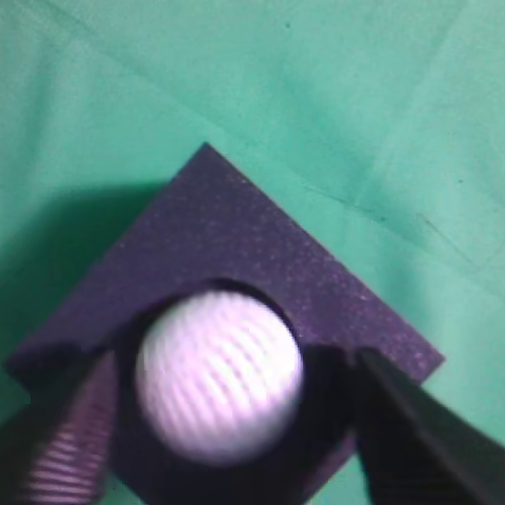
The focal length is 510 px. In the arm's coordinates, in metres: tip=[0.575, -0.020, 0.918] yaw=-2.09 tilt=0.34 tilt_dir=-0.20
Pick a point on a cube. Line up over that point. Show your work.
Cube: pixel (264, 254)
Where the gripper would land: (229, 341)
Gap right in the picture ≈ 0.009 m
Gap up in the picture ≈ 0.019 m
Picture right, in the arm's axes = (cos(yaw), sin(yaw)) = (cos(-2.09), sin(-2.09)) = (-0.496, -0.868)
Picture up, in the arm's axes = (-sin(yaw), cos(yaw)) = (0.868, -0.496)
Move = gap right * picture right + gap up * picture up = 0.009 * (-0.496, -0.868) + 0.019 * (0.868, -0.496) = (0.012, -0.017) m
Target = tip + move = (0.575, -0.020) + (0.012, -0.017) = (0.587, -0.037) m
Distance to move = sqrt(0.012^2 + (-0.017)^2) = 0.021 m
Lined up already (within 0.02 m)? 0.021 >= 0.02, so no
